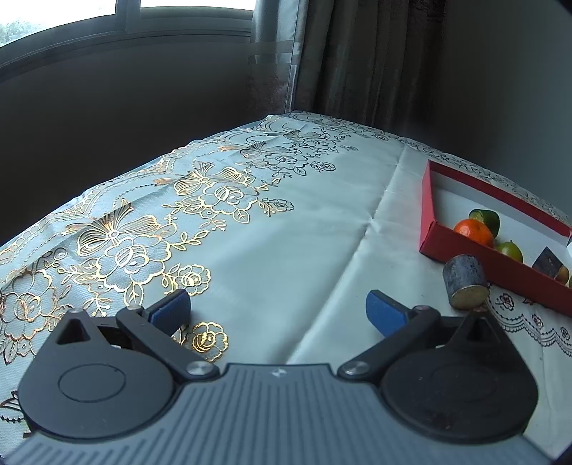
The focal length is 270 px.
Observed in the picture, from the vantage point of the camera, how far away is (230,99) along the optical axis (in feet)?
2.346

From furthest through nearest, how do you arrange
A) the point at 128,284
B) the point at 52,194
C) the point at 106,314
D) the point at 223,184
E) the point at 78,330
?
the point at 52,194
the point at 223,184
the point at 128,284
the point at 106,314
the point at 78,330

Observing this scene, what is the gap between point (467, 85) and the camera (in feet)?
2.797

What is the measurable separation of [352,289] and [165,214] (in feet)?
0.560

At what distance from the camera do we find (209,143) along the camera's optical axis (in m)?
0.378

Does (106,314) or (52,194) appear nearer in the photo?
(106,314)

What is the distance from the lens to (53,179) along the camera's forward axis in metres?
0.524

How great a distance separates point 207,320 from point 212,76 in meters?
0.716

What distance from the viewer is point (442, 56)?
88.1 cm

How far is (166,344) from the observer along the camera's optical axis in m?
0.072

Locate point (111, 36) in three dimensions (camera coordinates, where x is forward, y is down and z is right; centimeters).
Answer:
(44.1, -48.6, -42.4)

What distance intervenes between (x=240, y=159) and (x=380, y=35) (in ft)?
2.376

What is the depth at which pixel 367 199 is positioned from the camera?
11.09 inches

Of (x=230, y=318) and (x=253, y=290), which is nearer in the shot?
(x=230, y=318)

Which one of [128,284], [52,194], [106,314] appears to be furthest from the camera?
[52,194]

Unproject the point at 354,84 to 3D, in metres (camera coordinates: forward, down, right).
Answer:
(0.707, -0.438, 0.229)

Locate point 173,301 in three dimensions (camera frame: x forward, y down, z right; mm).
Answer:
(118, 35, -51)

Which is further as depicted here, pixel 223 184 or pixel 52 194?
pixel 52 194

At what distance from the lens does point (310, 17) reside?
0.515m

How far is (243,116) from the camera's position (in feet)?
2.429

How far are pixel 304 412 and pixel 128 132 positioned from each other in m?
0.753

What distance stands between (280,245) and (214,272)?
5.7 centimetres

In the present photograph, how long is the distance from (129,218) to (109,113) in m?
0.539
